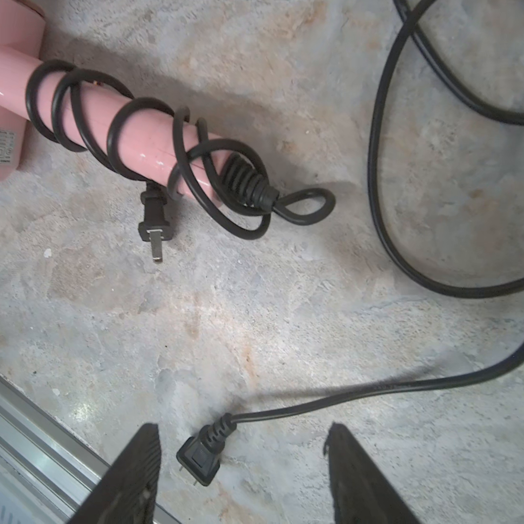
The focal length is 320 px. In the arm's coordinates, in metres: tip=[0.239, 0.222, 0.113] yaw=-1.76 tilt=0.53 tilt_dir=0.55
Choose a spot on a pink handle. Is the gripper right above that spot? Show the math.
Pink handle: at (5, 67)
Where the gripper would land: (306, 334)
Error right in the image ≈ -0.170 m
Error up in the image ≈ 0.146 m
Image right, in the arm's axes = (cos(yaw), sin(yaw)) = (cos(-1.76), sin(-1.76)) = (-0.188, -0.982)
Image up, in the arm's axes = (-sin(yaw), cos(yaw)) = (0.982, -0.188)
Move = error right × image right + error up × image up = -0.170 × (-0.188, -0.982) + 0.146 × (0.982, -0.188) = (0.175, 0.139) m
Target = tip + move = (0.239, 0.222) + (0.175, 0.139) = (0.414, 0.361) m
Length of the move = √(0.175² + 0.139²) = 0.223 m
Lined up (within 0.02 m)? 0.223 ≥ 0.02, so no
